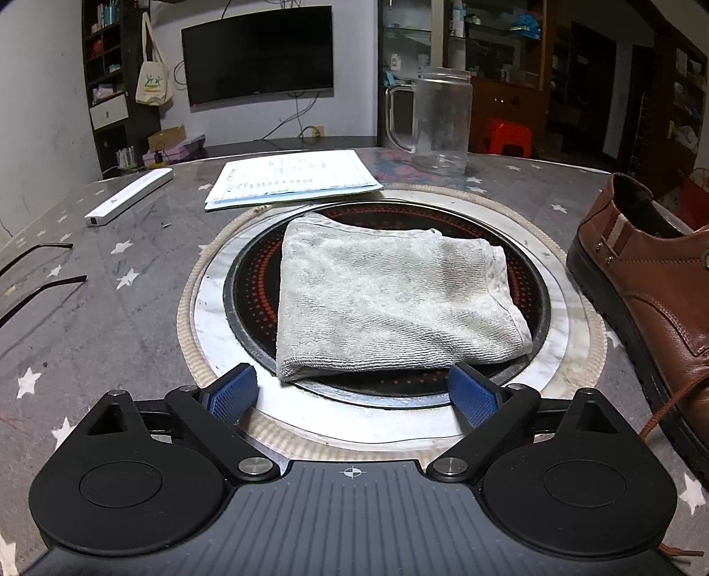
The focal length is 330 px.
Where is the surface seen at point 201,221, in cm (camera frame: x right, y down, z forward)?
(-14.5, -6.7, 28.8)

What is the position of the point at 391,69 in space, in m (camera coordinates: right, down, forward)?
(0.215, -1.274, 1.575)

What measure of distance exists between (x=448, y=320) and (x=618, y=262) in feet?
0.398

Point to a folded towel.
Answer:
(390, 301)

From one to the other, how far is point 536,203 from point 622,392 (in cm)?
26.7

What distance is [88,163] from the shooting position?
159.5 cm

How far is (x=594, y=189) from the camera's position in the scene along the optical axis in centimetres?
41.0

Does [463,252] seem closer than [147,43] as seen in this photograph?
Yes

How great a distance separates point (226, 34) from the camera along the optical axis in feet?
5.122

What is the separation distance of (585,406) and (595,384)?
9.7 centimetres

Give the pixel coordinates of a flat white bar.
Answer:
[129,197]

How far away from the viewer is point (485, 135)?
2.018 meters

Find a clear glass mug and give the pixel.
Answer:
(437, 119)

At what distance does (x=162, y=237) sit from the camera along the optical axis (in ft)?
0.870

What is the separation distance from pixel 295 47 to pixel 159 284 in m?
2.185

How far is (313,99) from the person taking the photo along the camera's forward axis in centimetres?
196.4

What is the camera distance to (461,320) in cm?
16.9

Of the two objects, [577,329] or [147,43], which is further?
[147,43]

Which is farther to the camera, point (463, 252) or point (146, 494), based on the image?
point (463, 252)

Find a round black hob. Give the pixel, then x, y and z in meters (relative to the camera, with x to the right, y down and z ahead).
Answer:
(248, 283), at (-0.070, -0.006, 0.215)

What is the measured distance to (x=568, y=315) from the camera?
0.614 ft
